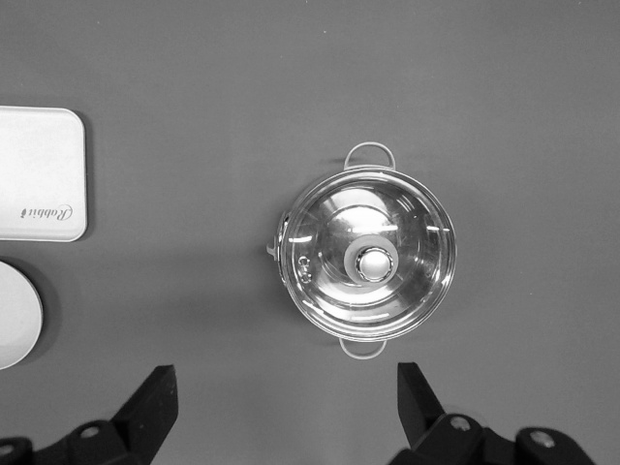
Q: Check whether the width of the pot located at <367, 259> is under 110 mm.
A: no
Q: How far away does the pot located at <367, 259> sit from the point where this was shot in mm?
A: I'd estimate 459 mm.
